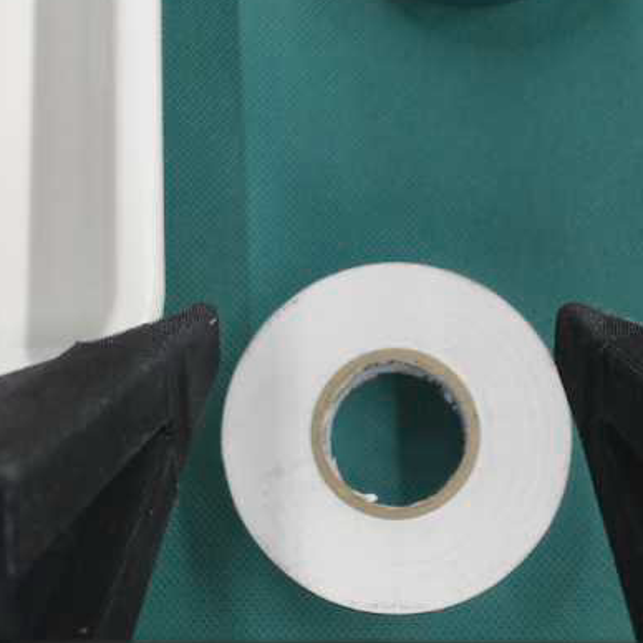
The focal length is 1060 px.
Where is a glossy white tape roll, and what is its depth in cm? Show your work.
Pixel: (370, 320)
Edges: (222, 438), (570, 438)
Size in pixels = 570 − 222 = 348 px
Actual size ≈ 7.5 cm
Depth = focal length × actual size ÷ size in pixels = 1060 × 7.5 ÷ 348 = 22.8 cm
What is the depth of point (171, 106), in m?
0.27
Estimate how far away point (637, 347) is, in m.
0.14
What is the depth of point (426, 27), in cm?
26.9
